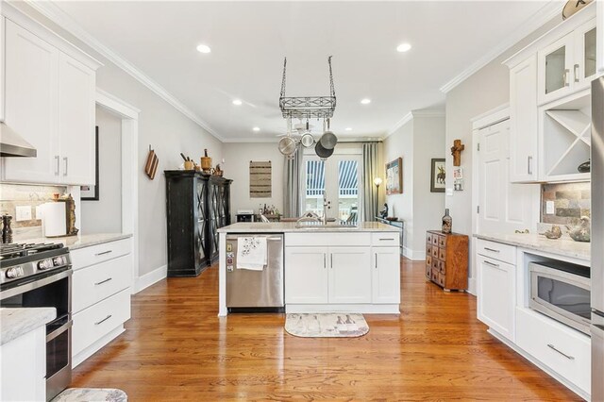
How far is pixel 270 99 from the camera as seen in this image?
4.85 meters

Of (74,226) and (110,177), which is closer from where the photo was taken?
(74,226)

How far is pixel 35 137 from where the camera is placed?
2.13 meters

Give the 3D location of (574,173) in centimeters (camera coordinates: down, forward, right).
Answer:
(-22, 237, 216)

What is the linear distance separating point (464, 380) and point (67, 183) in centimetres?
331

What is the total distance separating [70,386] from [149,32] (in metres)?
3.00

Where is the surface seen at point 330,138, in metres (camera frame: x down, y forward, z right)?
(-0.77, 3.65, 0.35)

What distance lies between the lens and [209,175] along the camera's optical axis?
17.8 feet

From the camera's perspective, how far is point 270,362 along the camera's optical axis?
7.33 feet

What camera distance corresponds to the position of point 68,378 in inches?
75.9

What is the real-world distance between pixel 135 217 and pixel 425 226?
4.92 metres

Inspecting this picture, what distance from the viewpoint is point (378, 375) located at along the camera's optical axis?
208 cm

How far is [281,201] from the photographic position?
312 inches

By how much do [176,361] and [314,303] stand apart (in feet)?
4.65

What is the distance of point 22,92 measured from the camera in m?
2.03

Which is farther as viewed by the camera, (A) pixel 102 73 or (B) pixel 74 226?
(A) pixel 102 73

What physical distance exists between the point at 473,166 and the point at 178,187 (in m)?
4.27

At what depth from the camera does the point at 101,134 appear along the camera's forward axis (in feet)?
12.7

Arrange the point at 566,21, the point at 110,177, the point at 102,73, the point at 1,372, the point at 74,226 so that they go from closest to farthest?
the point at 1,372
the point at 566,21
the point at 74,226
the point at 102,73
the point at 110,177

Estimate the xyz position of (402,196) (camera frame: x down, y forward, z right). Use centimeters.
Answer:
(-9, 644, 217)

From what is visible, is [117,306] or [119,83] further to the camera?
[119,83]

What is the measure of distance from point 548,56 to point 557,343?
2110 millimetres

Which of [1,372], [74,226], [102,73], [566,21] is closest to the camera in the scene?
[1,372]
